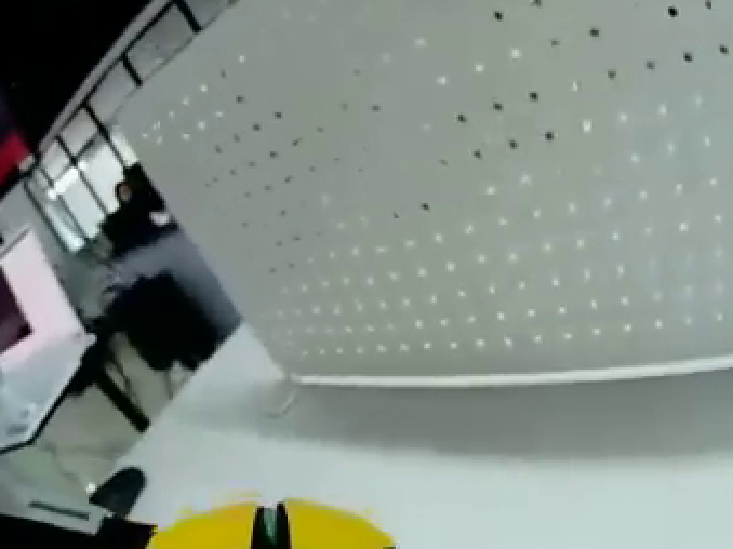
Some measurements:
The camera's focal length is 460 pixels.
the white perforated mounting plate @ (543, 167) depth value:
0.272 meters
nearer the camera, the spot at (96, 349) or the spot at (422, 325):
The spot at (422, 325)
